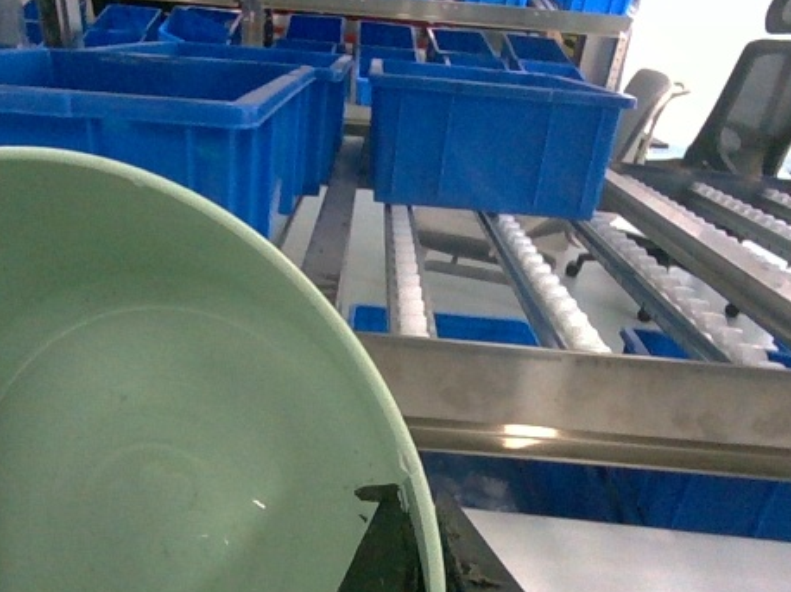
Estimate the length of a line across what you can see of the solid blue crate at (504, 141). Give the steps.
Physical size ≈ 33.2 cm
Opposite edges: (372, 130), (609, 151)
Size in pixels = √((609 - 372)² + (151 - 130)²) = 238 px
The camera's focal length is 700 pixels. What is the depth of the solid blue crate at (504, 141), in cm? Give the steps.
Depth = focal length × physical size / size in pixels = 700 × 33.2 / 238 = 97.6 cm
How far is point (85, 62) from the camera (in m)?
0.877
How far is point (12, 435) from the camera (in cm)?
13.1
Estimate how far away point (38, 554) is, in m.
0.131
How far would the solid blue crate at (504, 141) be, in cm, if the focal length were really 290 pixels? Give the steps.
Depth = focal length × physical size / size in pixels = 290 × 33.2 / 238 = 40.5 cm
